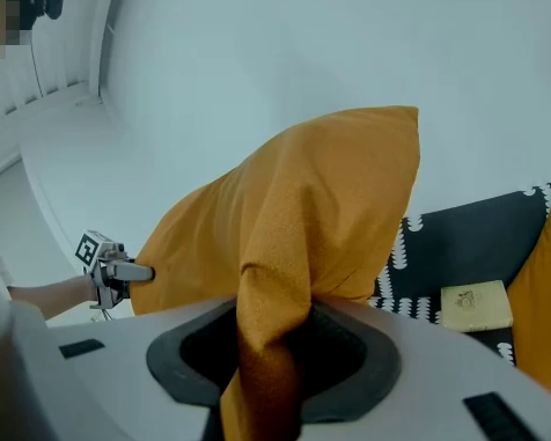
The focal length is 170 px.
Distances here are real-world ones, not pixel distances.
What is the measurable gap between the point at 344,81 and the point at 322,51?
11.5 cm

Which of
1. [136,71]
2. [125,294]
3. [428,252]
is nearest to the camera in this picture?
[125,294]

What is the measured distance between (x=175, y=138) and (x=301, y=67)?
0.835 meters

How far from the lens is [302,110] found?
0.505 meters

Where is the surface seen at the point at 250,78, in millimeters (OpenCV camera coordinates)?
(-90, -513, 513)

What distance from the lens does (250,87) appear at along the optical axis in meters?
0.534

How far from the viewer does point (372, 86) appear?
14.58 inches

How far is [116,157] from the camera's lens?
46.70 inches

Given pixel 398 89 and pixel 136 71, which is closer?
pixel 398 89

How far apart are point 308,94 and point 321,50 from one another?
142 mm

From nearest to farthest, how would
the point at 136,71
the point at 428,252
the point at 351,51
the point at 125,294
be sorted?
the point at 125,294, the point at 351,51, the point at 428,252, the point at 136,71

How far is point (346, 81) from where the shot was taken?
15.58 inches

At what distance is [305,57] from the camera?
40.3cm

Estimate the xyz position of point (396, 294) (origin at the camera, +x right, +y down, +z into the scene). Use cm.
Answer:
(46.0, 29.0, 57.3)

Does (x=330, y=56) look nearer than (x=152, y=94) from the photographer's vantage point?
Yes

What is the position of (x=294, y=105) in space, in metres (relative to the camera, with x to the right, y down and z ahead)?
(0.065, -0.379, 0.508)

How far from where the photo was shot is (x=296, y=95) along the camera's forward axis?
19.08 inches

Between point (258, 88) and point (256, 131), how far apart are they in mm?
160

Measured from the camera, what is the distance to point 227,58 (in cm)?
50.1

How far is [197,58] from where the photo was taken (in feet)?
1.795

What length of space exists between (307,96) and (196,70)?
55.1cm

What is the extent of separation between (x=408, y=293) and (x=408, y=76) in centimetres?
70.1

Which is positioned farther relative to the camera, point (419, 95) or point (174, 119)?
point (174, 119)
